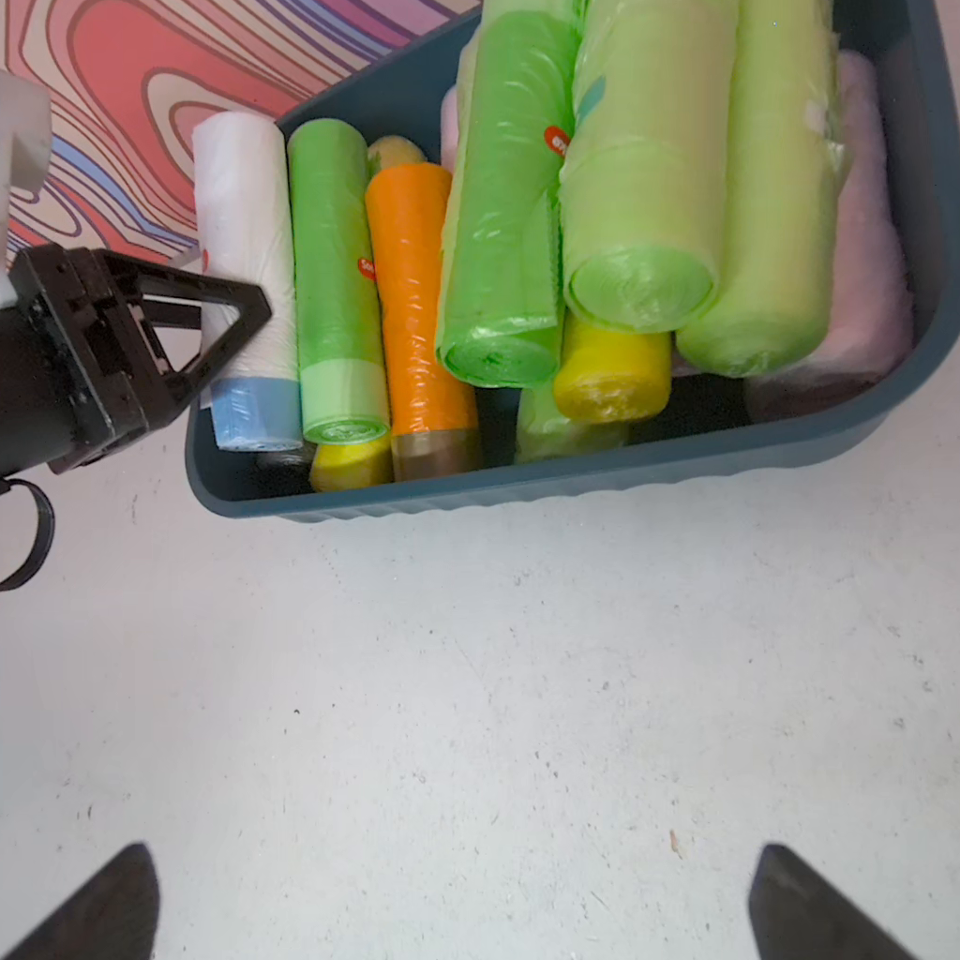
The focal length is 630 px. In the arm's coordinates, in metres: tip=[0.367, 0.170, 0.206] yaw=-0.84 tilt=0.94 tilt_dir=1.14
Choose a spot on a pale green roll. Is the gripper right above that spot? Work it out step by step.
Pale green roll: at (654, 63)
Going straight down, the gripper lands at: (683, 822)
Gap right in the picture: about 0.040 m (measured parallel to the ground, though from here the point appears left of the landing spot)
Gap up in the picture: about 0.214 m
Picture right, in the arm's axes = (cos(yaw), sin(yaw)) = (cos(-0.84), sin(-0.84)) = (0.667, -0.745)
Picture up, in the arm's axes = (-sin(yaw), cos(yaw)) = (0.745, 0.667)
Move = gap right * picture right + gap up * picture up = 0.040 * (0.667, -0.745) + 0.214 * (0.745, 0.667) = (0.186, 0.113) m
New position = tip + move = (0.367, 0.170) + (0.186, 0.113) = (0.553, 0.283) m
Distance to move = sqrt(0.186^2 + 0.113^2) = 0.218 m
Lined up (within 0.02 m)? 0.218 >= 0.02, so no
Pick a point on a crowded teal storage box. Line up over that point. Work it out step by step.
Crowded teal storage box: at (704, 438)
Going straight down, the gripper lands at: (683, 822)
Gap right in the picture: about 0.034 m
Gap up in the picture: about 0.117 m
Picture right, in the arm's axes = (cos(yaw), sin(yaw)) = (cos(-0.84), sin(-0.84)) = (0.667, -0.745)
Picture up, in the arm's axes = (-sin(yaw), cos(yaw)) = (0.745, 0.667)
Move = gap right * picture right + gap up * picture up = 0.034 * (0.667, -0.745) + 0.117 * (0.745, 0.667) = (0.110, 0.053) m
New position = tip + move = (0.367, 0.170) + (0.110, 0.053) = (0.477, 0.223) m
Distance to move = sqrt(0.110^2 + 0.053^2) = 0.122 m
Lined up before the move (within 0.02 m)? 0.122 >= 0.02, so no
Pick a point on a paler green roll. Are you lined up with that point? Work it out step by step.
Paler green roll: at (329, 172)
Going straight down, the gripper lands at: (683, 822)
Gap right in the picture: about -0.120 m
Gap up in the picture: about 0.281 m
Picture right, in the arm's axes = (cos(yaw), sin(yaw)) = (cos(-0.84), sin(-0.84)) = (0.667, -0.745)
Picture up, in the arm's axes = (-sin(yaw), cos(yaw)) = (0.745, 0.667)
Move = gap right * picture right + gap up * picture up = -0.120 * (0.667, -0.745) + 0.281 * (0.745, 0.667) = (0.129, 0.277) m
New position = tip + move = (0.367, 0.170) + (0.129, 0.277) = (0.496, 0.447) m
Distance to move = sqrt(0.129^2 + 0.277^2) = 0.306 m
Lined up (within 0.02 m)? 0.306 >= 0.02, so no
